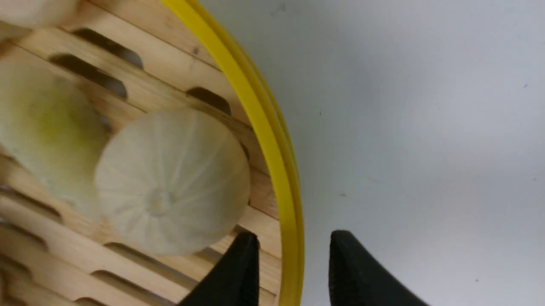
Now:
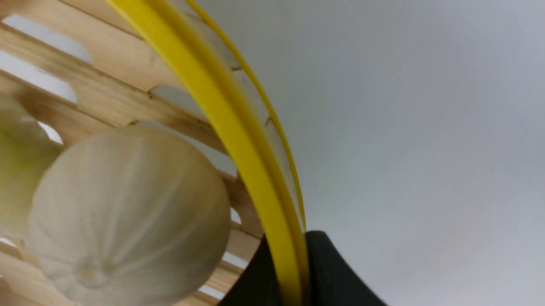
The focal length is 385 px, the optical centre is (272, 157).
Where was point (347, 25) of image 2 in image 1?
out of view
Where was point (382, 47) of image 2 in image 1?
out of view
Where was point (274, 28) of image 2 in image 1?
out of view
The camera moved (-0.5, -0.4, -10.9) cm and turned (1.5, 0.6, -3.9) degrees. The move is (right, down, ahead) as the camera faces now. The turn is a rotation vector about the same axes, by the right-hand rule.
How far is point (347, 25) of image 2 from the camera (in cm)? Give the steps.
Same point in image 1: out of view, so can't triangulate
Estimated depth ≈ 23.9 cm
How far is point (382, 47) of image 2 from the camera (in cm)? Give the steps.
Same point in image 1: out of view, so can't triangulate
Estimated depth ≈ 24.2 cm
